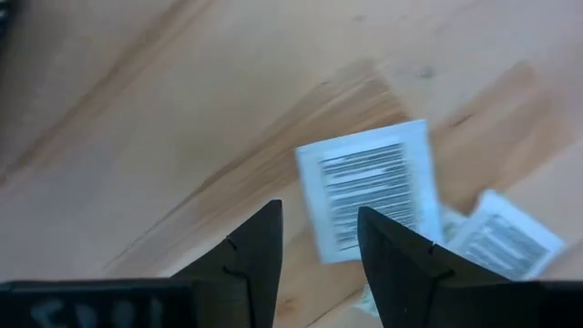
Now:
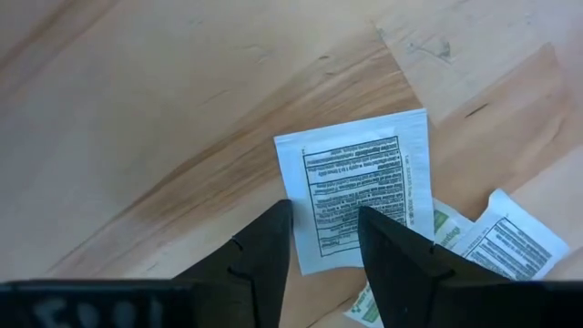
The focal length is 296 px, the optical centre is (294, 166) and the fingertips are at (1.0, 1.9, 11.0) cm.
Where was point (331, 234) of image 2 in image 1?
[347, 230]
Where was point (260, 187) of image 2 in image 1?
[285, 187]
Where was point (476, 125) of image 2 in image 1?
[464, 133]
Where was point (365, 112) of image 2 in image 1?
[364, 125]
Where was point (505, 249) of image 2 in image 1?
[500, 243]
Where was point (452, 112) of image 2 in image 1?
[440, 123]
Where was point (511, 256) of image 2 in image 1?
[506, 250]
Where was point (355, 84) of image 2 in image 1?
[354, 102]
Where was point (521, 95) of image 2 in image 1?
[502, 105]
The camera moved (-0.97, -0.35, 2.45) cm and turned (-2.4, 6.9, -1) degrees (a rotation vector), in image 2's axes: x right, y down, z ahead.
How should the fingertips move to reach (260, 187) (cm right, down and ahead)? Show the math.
In image 1: (285, 187)
Lens distortion: small
Corrected for the turn = (285, 187) rotated by (2.4, -6.9, 1) degrees = (249, 174)
Disparity in y = 174 − 187 = -13 px
Pixels from centre = 174 − 166 = 8 px
Depth = (focal length × move down − pixels from centre × move ahead) ÷ disparity = (296 × (-0.35) − 8 × 2.45) ÷ (-13) = (-103.6 − 19.6) ÷ (-13) = -123.2 ÷ (-13) = 9.5 cm
Right of the camera = (x − centre x) × depth ÷ focal length = (260 − 294) × 9.5 ÷ 296 = -1.1 cm
Down from the camera = (y − centre y) × depth ÷ focal length = (187 − 166) × 9.5 ÷ 296 = 0.7 cm
From the fingertips = (right, down, depth) − fingertips = (-1.1, 0.7, 9.5) − (1.0, 1.9, 11.0) = (-2.1, -1.2, -1.5) cm
Is that point where the fingertips would close? maybe
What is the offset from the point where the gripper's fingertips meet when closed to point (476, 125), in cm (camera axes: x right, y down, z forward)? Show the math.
In image 1: (464, 133)
Lens distortion: small
Corrected for the turn = (464, 133) rotated by (2.4, -6.9, 1) degrees = (421, 125)
Disparity in x = 421 − 476 = -55 px
Pixels from centre = 421 − 294 = 127 px
Depth = (focal length × move right − pixels from centre × move ahead) ÷ disparity = (296 × (-0.97) − 127 × 2.45) ÷ (-55) = (-287.12 − 311.15) ÷ (-55) = -598.27 ÷ (-55) = 10.9 cm
Right of the camera = (x − centre x) × depth ÷ focal length = (476 − 294) × 10.9 ÷ 296 = 6.7 cm
Down from the camera = (y − centre y) × depth ÷ focal length = (125 − 166) × 10.9 ÷ 296 = -1.5 cm
From the fingertips = (right, down, depth) − fingertips = (6.7, -1.5, 10.9) − (1.0, 1.9, 11.0) = (5.7, -3.4, -0.1) cm
Is that point where the fingertips would close? no
